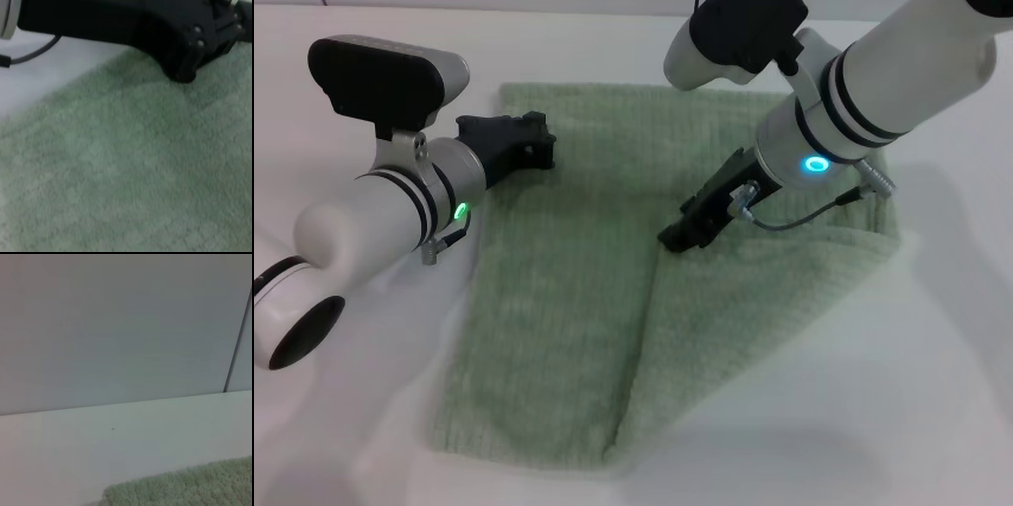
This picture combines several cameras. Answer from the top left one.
<question>If you measured from the camera, how much farther would point column 205, row 172 be than point column 0, row 21 (millimeters)? Reply in plain English.</question>
<answer>From the camera, point column 205, row 172 is more distant than point column 0, row 21 by 46mm.</answer>
<question>Nearer to camera: point column 202, row 150, or point column 5, row 72? Reply in plain English.</question>
<answer>Of point column 202, row 150 and point column 5, row 72, the shallower in depth is point column 202, row 150.</answer>
<question>Tell me the distance from the camera to the towel at column 165, row 181. I need it in millimeters. Reply in plain English.</question>
<answer>The image puts the towel at column 165, row 181 at a depth of 227mm.</answer>
<question>So how far away from us is point column 173, row 87 in this picture (millimeters)? Reply in plain English.</question>
<answer>The depth of point column 173, row 87 is 256mm.</answer>
